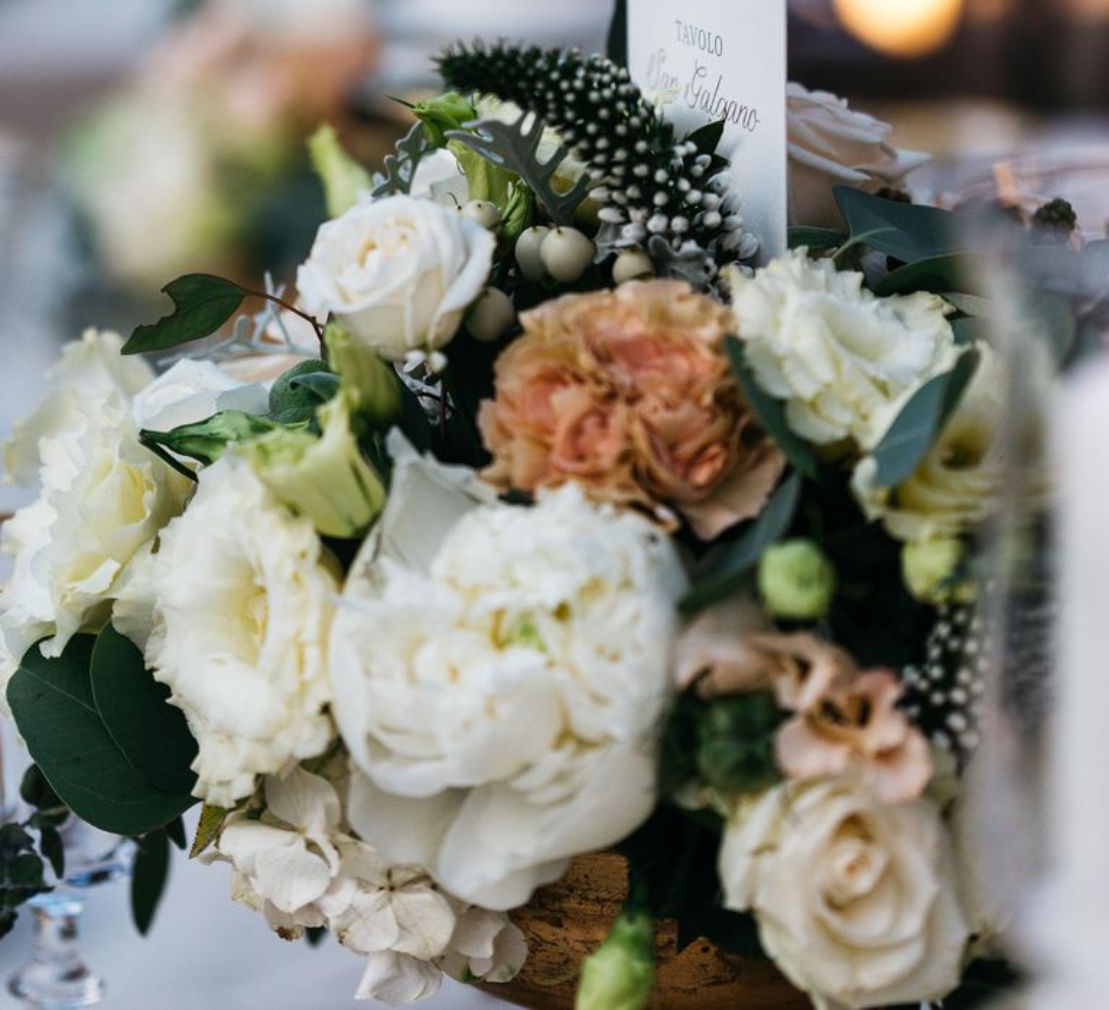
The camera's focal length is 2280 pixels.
| camera-to-green leaf @ <84, 745> distance | 68.2 centimetres |
| camera-to-green flower bud @ <321, 473> distance | 58.9 centimetres |
| camera-to-point at <784, 784> distance | 55.3 centimetres |
| camera-to-point at <745, 196> distance | 69.4 centimetres |
| camera-to-point at <796, 401> distance | 59.1 centimetres |
| camera-to-point at <1040, 821> distance | 51.4 centimetres |
